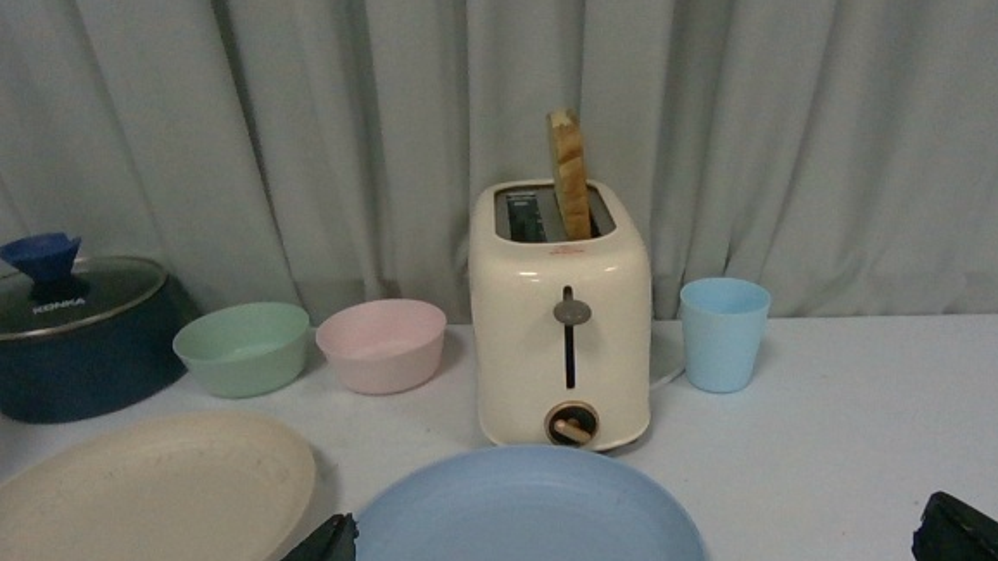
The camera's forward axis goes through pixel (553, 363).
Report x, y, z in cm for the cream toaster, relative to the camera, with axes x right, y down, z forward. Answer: (0.6, -3.6, 44.6)
